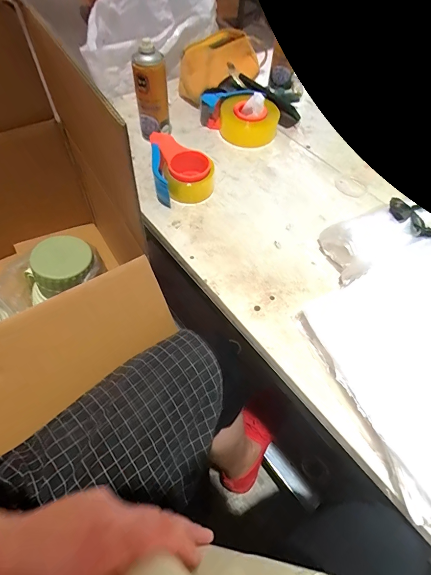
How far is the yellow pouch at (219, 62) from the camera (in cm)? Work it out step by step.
Opposite edges: (178, 89), (255, 52)
Actual size ≈ 20.9 cm
Apparent size = √((255 - 178)² + (89 - 52)²) = 85 px
Focal length ≈ 340 px
Depth = focal length · actual size / apparent size = 340 · 20.9 / 85 = 83.6 cm
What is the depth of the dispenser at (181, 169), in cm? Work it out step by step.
Opposite edges: (170, 134), (170, 207)
Actual size ≈ 14.0 cm
Apparent size = 207 - 134 = 73 px
Depth = focal length · actual size / apparent size = 340 · 14.0 / 73 = 65.2 cm
